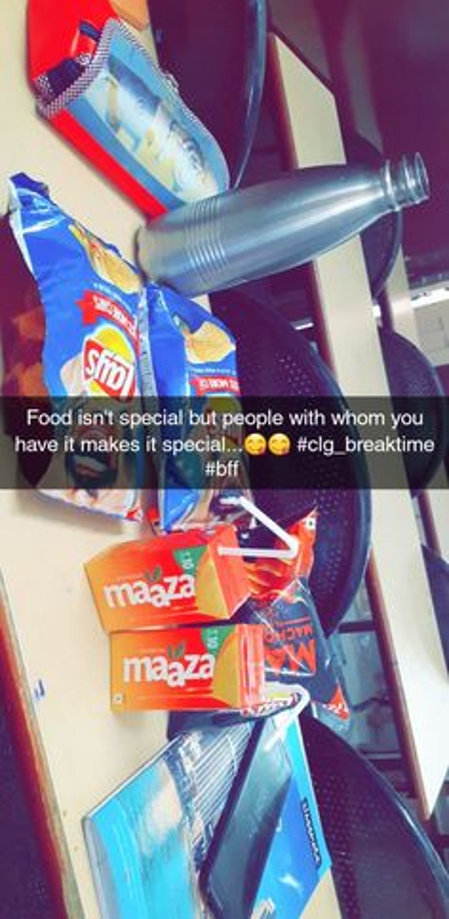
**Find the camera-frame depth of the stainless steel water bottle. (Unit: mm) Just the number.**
1022

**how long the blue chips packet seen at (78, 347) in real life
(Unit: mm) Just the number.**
231

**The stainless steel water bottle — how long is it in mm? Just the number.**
243

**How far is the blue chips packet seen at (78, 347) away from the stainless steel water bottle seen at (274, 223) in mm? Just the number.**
232

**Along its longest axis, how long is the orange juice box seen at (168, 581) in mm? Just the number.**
110

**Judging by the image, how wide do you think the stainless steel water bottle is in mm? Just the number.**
71

